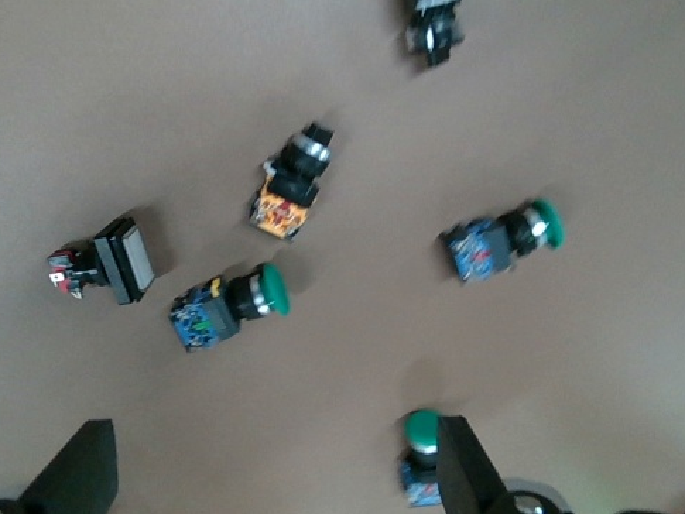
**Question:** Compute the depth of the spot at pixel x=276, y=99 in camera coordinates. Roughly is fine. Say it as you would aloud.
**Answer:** thirty-five centimetres

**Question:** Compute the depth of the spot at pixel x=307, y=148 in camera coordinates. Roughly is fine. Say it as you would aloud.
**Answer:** thirty-four centimetres

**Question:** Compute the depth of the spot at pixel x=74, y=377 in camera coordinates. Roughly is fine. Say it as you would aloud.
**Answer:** forty centimetres

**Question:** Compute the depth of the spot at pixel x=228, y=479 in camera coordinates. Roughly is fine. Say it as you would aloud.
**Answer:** forty-six centimetres

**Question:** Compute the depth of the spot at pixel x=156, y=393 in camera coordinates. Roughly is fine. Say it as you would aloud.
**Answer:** forty-two centimetres

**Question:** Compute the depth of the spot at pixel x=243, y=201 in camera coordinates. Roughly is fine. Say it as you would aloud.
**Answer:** thirty-seven centimetres

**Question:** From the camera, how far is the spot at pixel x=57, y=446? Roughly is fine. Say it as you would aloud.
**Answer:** forty-two centimetres

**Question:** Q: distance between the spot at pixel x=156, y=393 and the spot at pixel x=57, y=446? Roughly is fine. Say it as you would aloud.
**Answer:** nine centimetres

